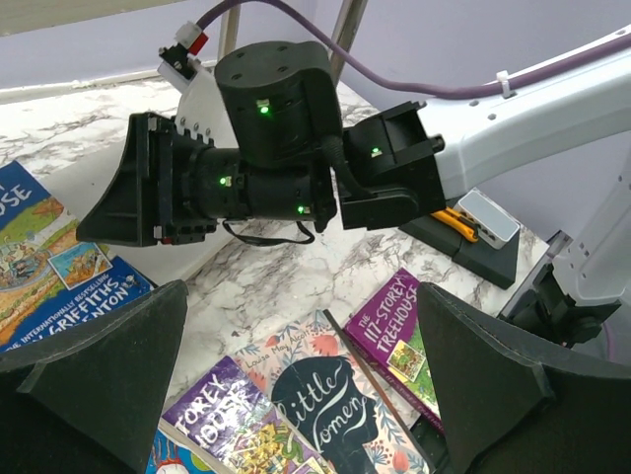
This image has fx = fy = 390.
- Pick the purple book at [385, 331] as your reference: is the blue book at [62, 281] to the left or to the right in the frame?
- left
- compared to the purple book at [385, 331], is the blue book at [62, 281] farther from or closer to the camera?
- closer
